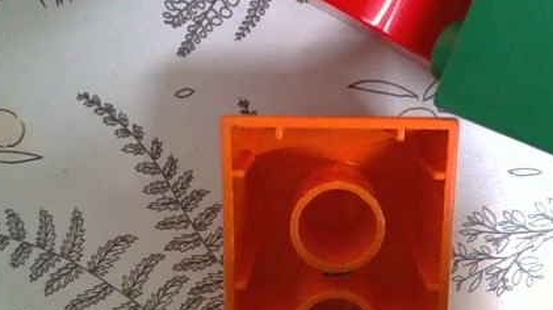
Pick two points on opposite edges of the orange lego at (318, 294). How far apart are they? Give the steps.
Real span ≈ 3.2 cm
Edge pixels: (226, 294), (447, 294)
Span in the image = 447 − 226 = 221 px
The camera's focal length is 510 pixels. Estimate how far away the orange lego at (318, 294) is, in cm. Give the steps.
Depth = focal length × real span / span in the image = 510 × 3.2 / 221 = 7.4 cm
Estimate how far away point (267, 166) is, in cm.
8.1
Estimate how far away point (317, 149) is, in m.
0.080
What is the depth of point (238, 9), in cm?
8.6
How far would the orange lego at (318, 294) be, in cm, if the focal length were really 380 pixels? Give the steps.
Depth = focal length × real span / span in the image = 380 × 3.2 / 221 = 5.5 cm
